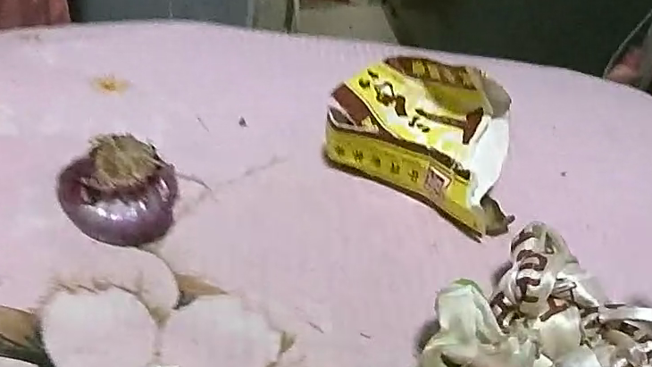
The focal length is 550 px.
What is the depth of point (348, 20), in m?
1.41
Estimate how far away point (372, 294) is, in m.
0.16
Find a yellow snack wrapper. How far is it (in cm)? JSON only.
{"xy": [422, 127], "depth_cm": 19.7}
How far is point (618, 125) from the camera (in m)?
0.26
